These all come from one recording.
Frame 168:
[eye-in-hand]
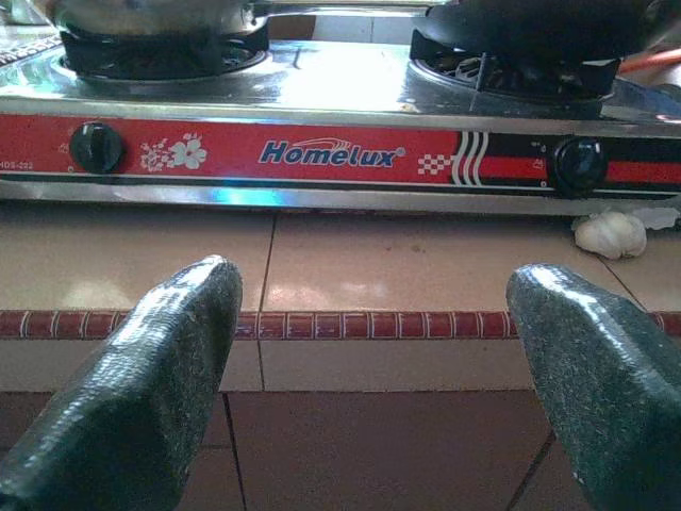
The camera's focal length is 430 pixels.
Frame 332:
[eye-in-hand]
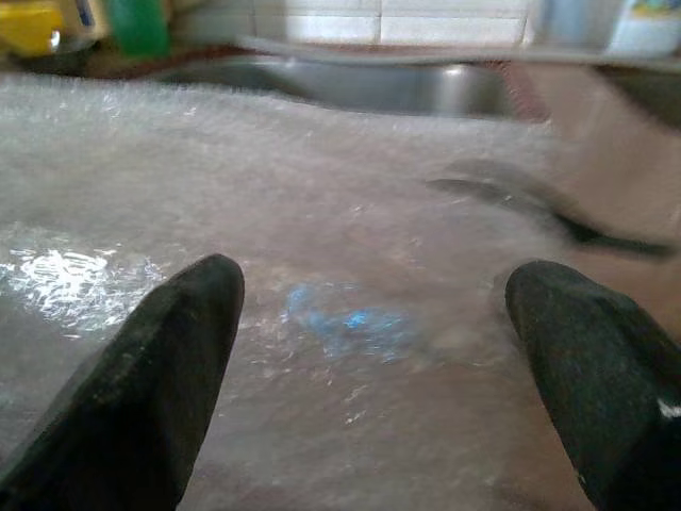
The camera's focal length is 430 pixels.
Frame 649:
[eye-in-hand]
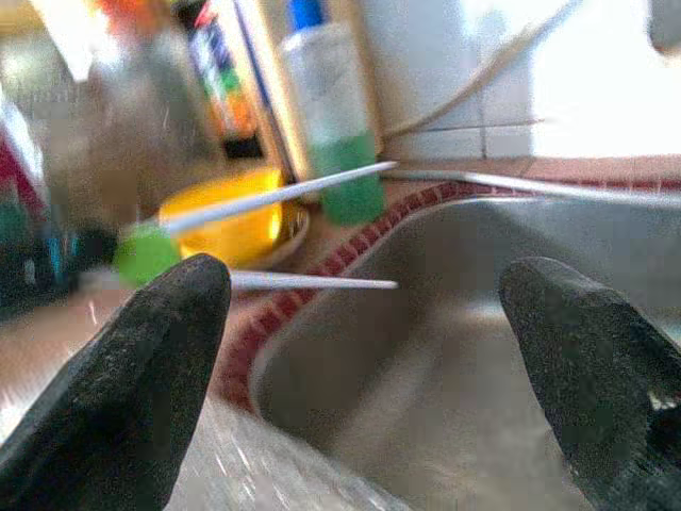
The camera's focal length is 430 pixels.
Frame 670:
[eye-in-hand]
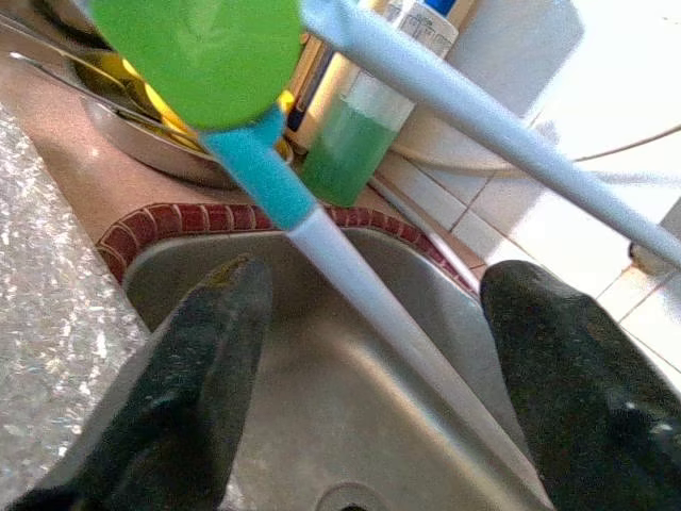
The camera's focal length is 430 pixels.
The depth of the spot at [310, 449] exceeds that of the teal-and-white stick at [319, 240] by 0.300m.
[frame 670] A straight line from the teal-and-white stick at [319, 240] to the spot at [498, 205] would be 0.454m long.
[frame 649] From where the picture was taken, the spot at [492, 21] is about 0.431m away.
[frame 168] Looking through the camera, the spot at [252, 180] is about 0.368m away.
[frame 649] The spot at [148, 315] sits 0.070m from the camera.
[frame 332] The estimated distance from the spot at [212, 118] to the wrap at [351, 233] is 0.126m.
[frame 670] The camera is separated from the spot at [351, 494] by 0.356m.
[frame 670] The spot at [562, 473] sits 0.067m from the camera.
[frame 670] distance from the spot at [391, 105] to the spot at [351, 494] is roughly 0.323m
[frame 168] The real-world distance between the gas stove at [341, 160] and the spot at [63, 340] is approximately 0.250m.
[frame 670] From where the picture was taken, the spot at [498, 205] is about 0.481m away.
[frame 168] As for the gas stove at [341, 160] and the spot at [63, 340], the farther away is the gas stove at [341, 160].
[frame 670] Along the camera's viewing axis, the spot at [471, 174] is 0.493m out.
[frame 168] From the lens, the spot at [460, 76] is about 0.452m away.
